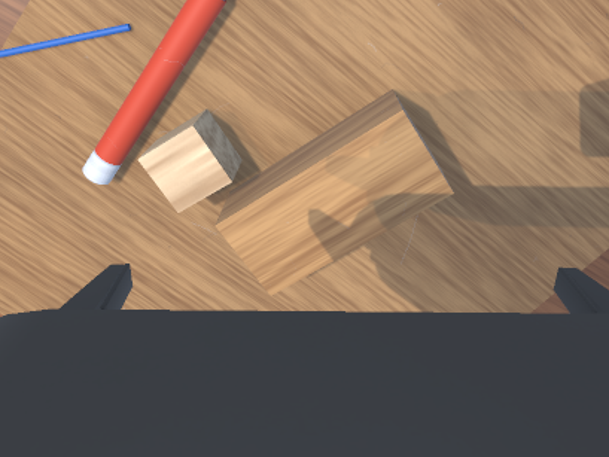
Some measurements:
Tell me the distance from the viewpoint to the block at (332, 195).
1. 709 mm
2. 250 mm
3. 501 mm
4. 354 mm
2
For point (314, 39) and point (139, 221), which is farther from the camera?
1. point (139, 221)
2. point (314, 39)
1
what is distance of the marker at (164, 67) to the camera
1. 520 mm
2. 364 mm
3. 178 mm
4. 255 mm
4
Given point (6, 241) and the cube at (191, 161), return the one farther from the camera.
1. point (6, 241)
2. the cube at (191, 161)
1
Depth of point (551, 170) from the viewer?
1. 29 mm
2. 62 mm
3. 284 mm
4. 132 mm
3
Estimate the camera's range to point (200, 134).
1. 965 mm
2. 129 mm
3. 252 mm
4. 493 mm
3
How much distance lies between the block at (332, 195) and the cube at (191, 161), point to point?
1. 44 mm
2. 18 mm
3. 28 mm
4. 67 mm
4
